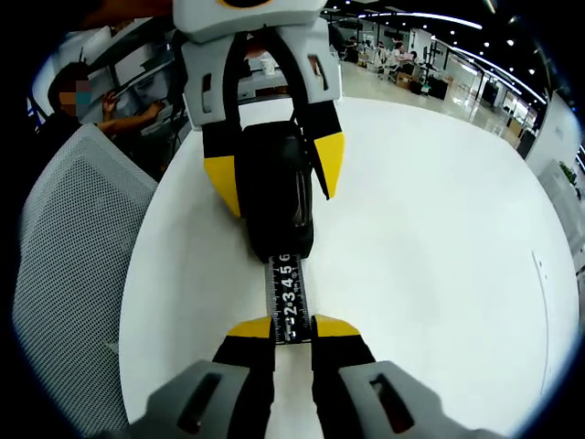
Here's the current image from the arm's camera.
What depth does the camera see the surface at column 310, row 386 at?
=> The surface at column 310, row 386 sits 0.098m from the camera.
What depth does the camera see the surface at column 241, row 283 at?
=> The surface at column 241, row 283 sits 0.145m from the camera.
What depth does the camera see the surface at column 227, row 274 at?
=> The surface at column 227, row 274 sits 0.149m from the camera.
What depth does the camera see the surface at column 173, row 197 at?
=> The surface at column 173, row 197 sits 0.206m from the camera.
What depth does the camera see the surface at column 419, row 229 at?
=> The surface at column 419, row 229 sits 0.164m from the camera.
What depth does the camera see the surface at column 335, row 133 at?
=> The surface at column 335, row 133 sits 0.113m from the camera.
